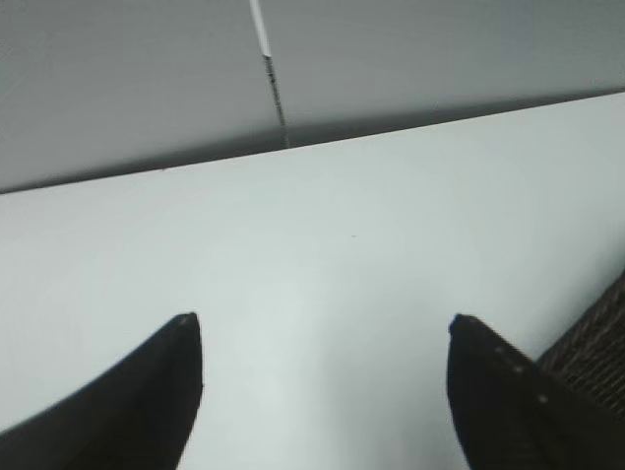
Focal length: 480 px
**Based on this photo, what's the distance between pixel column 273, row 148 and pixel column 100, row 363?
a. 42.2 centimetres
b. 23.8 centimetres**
b.

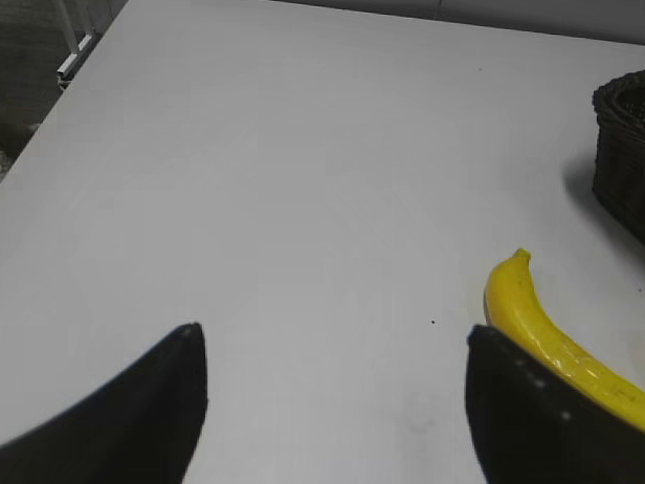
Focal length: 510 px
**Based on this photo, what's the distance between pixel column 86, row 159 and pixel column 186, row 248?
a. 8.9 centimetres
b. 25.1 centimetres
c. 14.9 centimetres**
c.

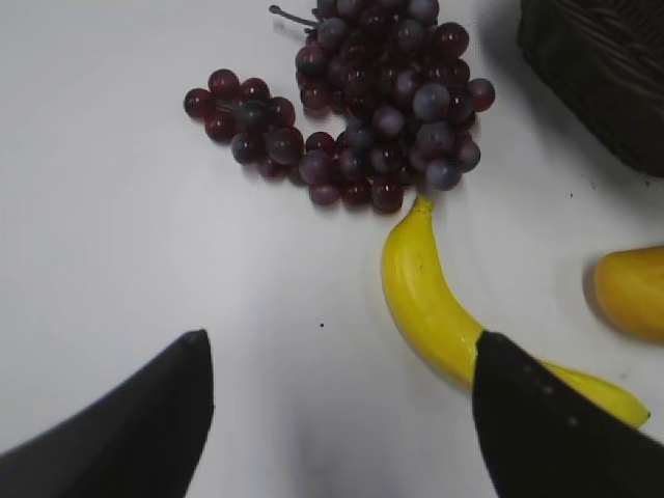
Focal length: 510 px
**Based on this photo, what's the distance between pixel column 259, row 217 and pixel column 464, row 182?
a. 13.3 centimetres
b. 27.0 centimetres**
a.

